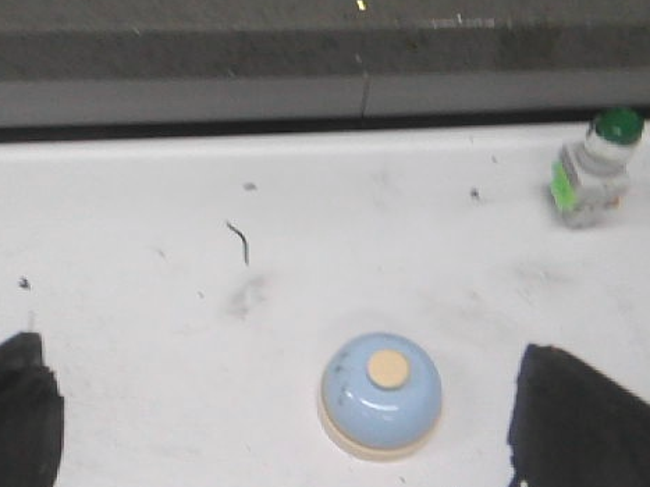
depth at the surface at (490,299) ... 40.2 cm
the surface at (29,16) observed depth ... 37.8 cm
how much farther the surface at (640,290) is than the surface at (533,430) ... 31.3 cm
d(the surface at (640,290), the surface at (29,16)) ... 38.5 cm
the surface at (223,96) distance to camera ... 44.2 cm
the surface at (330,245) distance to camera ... 41.7 cm
